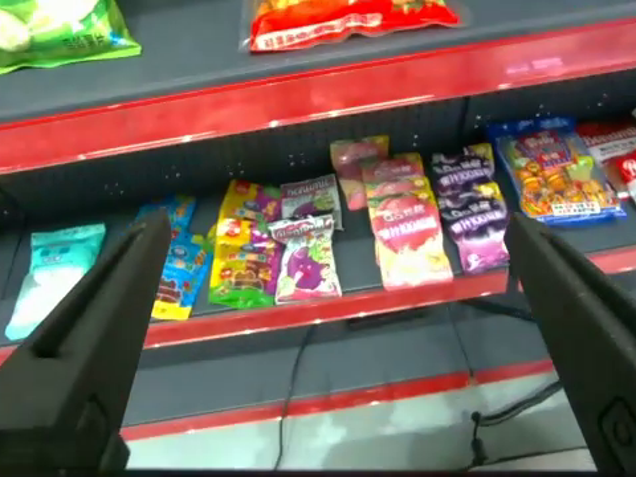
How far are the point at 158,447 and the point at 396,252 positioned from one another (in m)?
0.762

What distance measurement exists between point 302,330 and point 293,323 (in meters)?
0.366

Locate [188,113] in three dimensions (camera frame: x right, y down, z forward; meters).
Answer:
(-0.109, -0.105, 0.368)

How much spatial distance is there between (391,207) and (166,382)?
0.683 m

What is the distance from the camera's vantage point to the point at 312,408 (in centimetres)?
101.7

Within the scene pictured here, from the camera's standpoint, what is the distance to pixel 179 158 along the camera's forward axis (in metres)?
0.811

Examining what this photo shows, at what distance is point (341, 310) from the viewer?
720mm

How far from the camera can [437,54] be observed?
0.365 m

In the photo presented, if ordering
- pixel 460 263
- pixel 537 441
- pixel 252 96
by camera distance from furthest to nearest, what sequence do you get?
pixel 537 441 > pixel 460 263 > pixel 252 96

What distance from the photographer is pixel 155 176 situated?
32.79 inches

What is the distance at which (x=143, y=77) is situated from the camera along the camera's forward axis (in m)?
0.377

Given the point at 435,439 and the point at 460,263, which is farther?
the point at 435,439

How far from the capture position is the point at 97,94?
0.367 m

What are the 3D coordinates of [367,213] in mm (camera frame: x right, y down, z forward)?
(88, -43, 792)

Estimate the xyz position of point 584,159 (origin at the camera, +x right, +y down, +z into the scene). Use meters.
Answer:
(0.466, -0.137, 0.780)

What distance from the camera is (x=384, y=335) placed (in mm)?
1062

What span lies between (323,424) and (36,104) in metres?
0.896

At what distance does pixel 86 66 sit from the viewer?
39.9 centimetres

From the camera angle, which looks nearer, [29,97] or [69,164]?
[29,97]

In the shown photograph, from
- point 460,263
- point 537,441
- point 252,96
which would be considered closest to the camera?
point 252,96

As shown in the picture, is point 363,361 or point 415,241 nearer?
point 415,241

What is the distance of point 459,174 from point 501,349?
1.567 ft

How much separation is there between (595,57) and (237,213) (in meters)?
0.574
